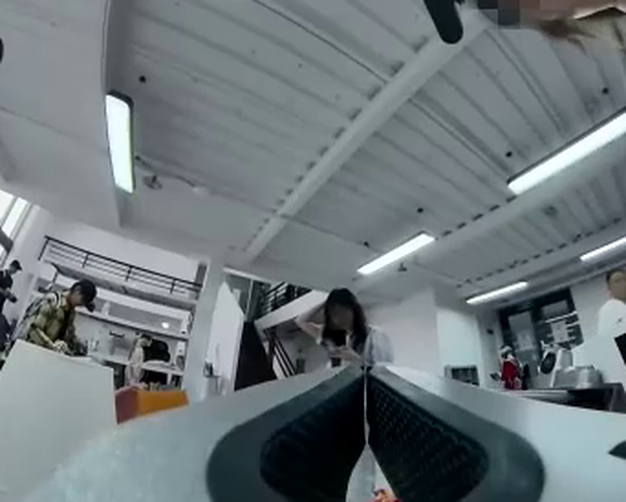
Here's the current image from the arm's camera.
<question>I'd like the distance from the camera to the surface at 546,229. In meters, please. Return JSON.</question>
<answer>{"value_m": 3.09}</answer>
<question>Which is at a greater distance from the camera, the surface at 533,158 or the surface at 568,275? Return JSON.</question>
<answer>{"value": "surface at 568,275"}</answer>
<question>Please tell me the depth of the surface at 284,152 as seen from the camera. In meters, please. Return JSON.</question>
<answer>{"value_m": 2.50}</answer>
<question>the surface at 147,398 or the surface at 187,87 nearer to camera
Return JSON.</question>
<answer>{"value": "surface at 147,398"}</answer>
